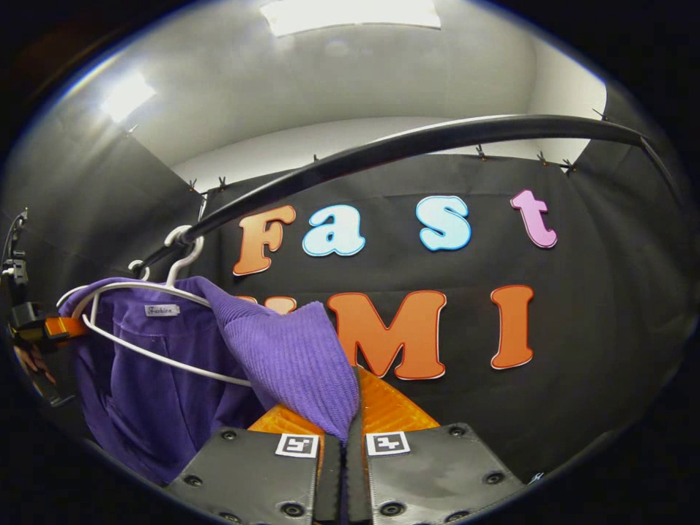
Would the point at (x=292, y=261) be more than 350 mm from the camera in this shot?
Yes.
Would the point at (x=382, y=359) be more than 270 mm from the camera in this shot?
Yes.
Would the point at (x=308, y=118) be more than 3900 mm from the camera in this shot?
No.
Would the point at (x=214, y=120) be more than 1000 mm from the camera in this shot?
Yes.
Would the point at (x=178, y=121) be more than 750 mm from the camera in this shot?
Yes.
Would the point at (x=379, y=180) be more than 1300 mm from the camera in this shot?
No.
